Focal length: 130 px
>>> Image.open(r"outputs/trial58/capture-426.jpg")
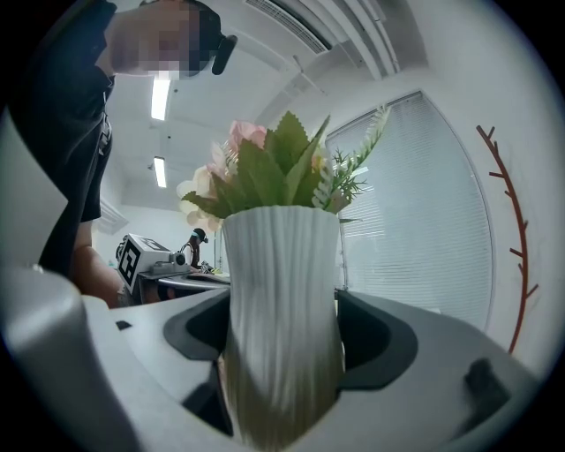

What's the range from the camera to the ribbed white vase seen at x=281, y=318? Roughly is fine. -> 56mm
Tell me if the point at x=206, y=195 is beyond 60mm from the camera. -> yes
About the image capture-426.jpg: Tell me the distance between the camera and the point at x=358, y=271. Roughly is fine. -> 934mm
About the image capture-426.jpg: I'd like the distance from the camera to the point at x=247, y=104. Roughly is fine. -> 1687mm
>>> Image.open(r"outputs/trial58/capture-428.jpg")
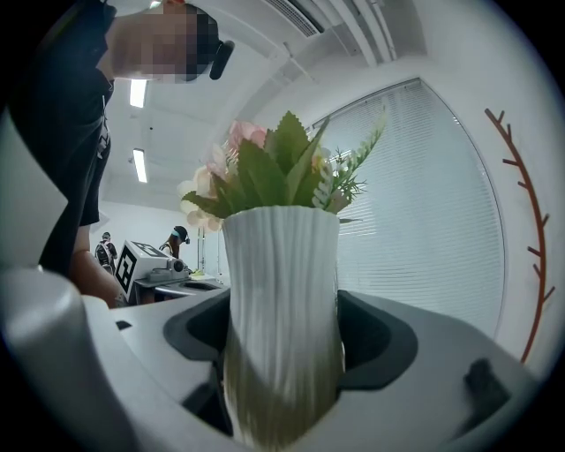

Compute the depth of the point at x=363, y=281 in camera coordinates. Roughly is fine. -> 737mm
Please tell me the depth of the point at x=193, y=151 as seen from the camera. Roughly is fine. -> 2421mm
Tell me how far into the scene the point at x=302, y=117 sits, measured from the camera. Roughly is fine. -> 1232mm
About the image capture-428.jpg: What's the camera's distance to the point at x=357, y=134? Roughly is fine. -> 846mm
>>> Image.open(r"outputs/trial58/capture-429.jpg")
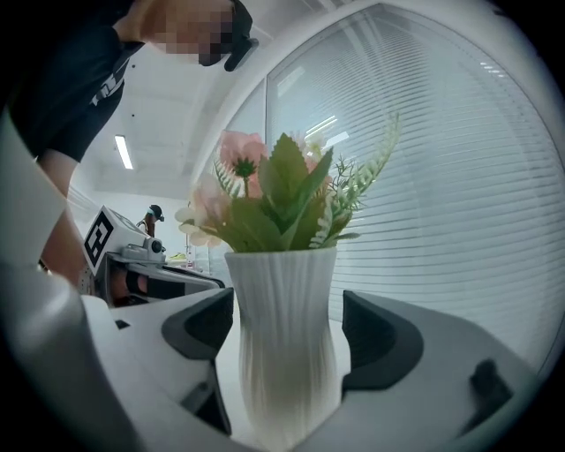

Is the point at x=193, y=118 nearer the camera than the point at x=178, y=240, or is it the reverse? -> the point at x=193, y=118
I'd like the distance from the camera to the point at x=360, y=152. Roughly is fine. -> 367mm
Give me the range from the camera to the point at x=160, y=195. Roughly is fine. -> 3030mm
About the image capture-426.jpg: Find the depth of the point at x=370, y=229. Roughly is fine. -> 912mm
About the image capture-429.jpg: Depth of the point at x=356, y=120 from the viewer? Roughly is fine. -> 365mm
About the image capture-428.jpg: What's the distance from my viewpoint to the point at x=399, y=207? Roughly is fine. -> 647mm
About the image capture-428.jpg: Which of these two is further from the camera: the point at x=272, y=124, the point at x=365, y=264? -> the point at x=272, y=124
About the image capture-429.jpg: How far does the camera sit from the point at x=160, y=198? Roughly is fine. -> 3035mm
